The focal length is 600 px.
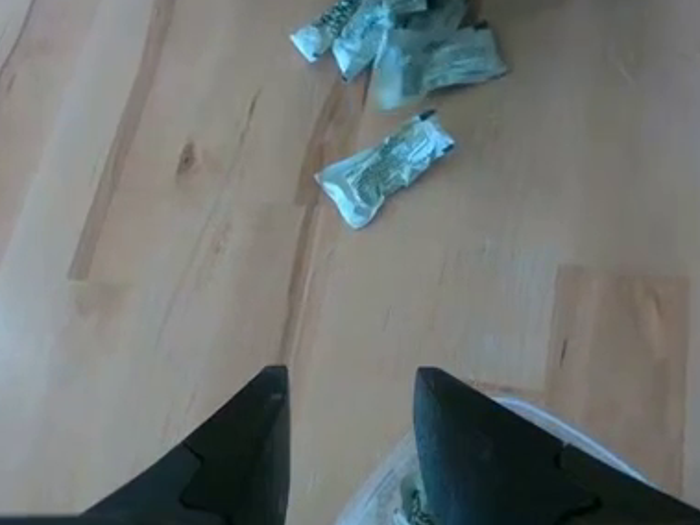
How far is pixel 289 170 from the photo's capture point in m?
0.270

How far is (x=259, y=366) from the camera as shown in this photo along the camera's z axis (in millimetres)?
239

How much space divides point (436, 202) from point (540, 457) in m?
0.183

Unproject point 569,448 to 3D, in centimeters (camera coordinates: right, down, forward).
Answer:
(2.7, 2.3, 7.6)

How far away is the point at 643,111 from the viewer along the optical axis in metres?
0.243

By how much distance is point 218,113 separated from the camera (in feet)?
0.959

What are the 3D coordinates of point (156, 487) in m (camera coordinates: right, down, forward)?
(-0.021, 0.024, 0.061)

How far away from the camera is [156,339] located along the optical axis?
0.834 ft

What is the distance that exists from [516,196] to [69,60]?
259 millimetres

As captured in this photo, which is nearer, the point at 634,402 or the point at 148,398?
the point at 634,402

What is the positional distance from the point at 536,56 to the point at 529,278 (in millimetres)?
100

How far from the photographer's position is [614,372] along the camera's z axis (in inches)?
8.26

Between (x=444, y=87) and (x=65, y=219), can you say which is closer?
(x=444, y=87)

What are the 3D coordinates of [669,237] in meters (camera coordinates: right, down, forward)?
(0.113, -0.009, 0.223)

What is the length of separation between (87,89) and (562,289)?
26.3 cm

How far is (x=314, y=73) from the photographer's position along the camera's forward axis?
287 mm

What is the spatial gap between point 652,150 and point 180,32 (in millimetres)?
236

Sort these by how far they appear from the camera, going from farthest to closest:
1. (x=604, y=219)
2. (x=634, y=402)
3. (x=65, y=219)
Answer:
(x=65, y=219) > (x=604, y=219) > (x=634, y=402)

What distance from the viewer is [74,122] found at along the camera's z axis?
31.4cm

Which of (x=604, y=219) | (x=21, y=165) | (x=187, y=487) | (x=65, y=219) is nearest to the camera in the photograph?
(x=187, y=487)

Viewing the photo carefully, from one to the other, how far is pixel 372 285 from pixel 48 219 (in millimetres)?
173

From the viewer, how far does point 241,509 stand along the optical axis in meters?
0.060

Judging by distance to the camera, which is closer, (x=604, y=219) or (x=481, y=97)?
(x=604, y=219)
